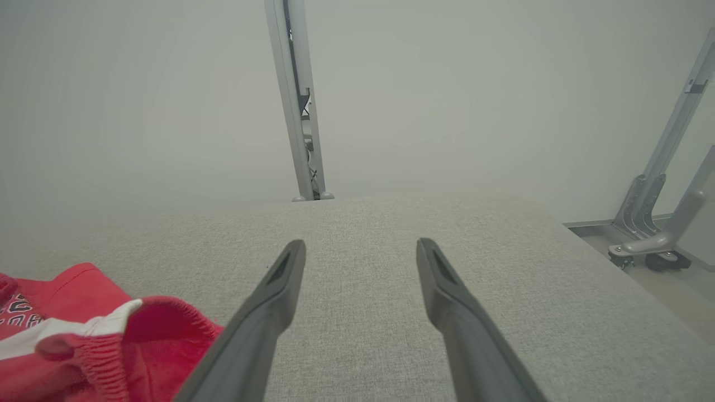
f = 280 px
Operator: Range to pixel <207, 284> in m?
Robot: 0.267 metres.
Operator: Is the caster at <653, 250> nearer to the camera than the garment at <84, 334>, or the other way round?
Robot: The garment.
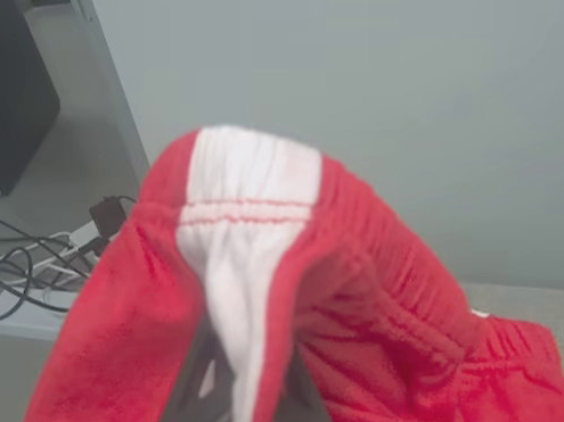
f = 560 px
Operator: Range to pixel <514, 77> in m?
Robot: 0.503 metres.
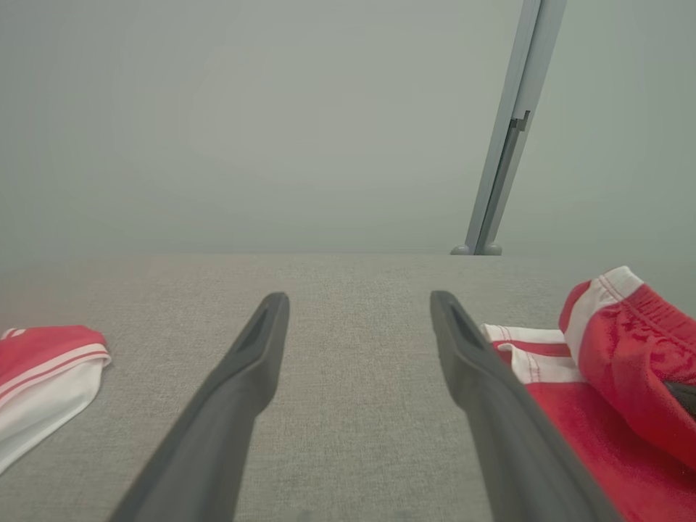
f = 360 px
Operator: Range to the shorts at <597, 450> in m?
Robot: 0.181 metres.
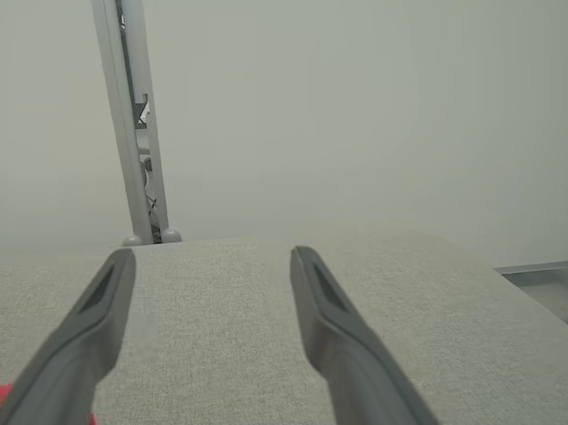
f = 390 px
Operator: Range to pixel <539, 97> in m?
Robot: 0.807 metres.
